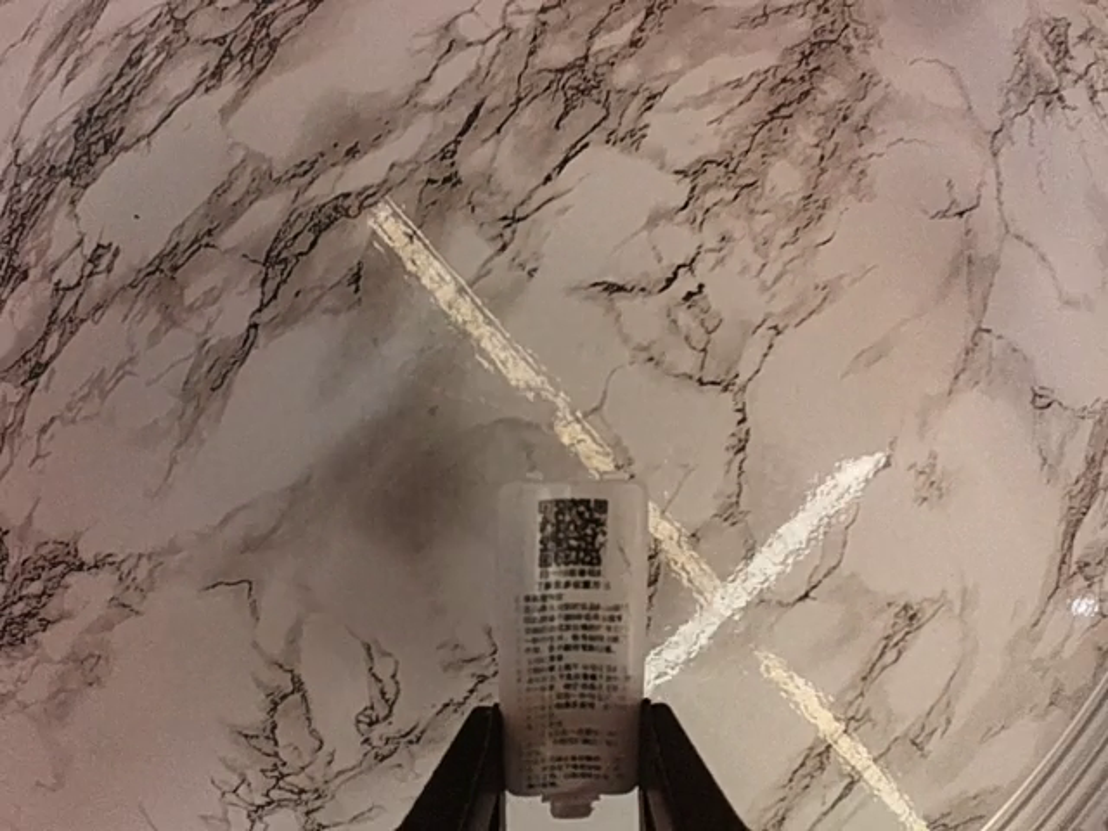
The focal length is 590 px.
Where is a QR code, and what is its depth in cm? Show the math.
Pixel: (572, 523)
Opposite edges: (539, 533), (606, 533)
Size in the image = 606 - 539 = 67 px
Actual size ≈ 1.0 cm
Distance = focal length · actual size / size in the image = 590 · 1.0 / 67 = 8.8 cm
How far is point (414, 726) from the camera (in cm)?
13.8
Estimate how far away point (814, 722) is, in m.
0.146
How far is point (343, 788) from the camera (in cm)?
13.6
